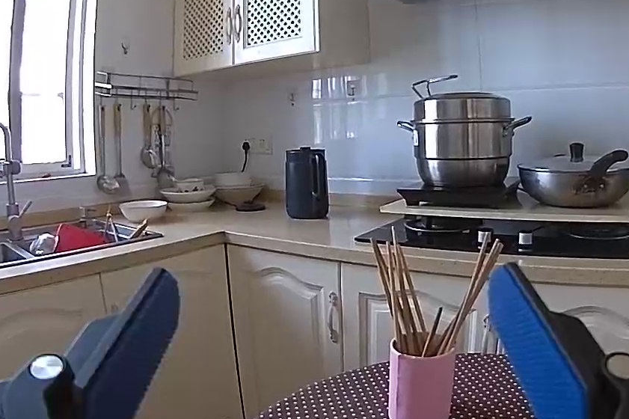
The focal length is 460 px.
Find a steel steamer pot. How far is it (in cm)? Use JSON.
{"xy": [460, 136], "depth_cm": 112.2}
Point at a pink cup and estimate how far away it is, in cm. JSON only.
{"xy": [422, 387], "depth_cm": 47.8}
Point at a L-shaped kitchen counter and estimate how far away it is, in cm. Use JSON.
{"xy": [209, 230], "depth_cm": 131.6}
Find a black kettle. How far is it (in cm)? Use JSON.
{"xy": [307, 183], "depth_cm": 146.6}
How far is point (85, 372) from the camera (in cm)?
7.3
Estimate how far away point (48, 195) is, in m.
1.350
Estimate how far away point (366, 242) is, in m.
1.121
